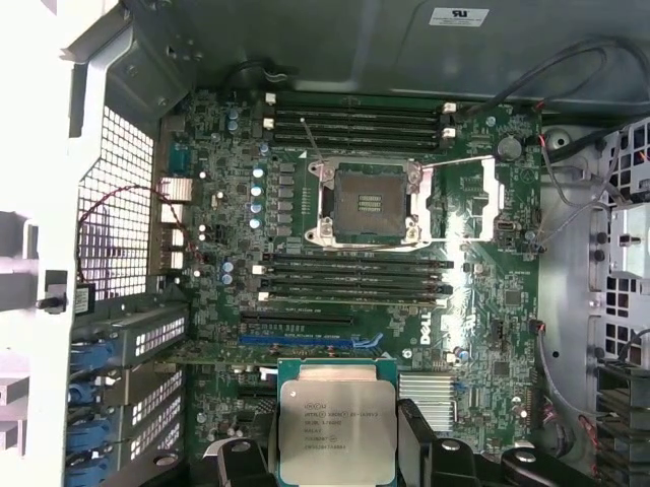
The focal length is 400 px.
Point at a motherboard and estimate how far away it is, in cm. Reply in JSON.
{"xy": [362, 225], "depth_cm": 32.8}
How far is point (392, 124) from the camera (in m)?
0.329
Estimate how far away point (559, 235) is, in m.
0.348
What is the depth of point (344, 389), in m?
0.144
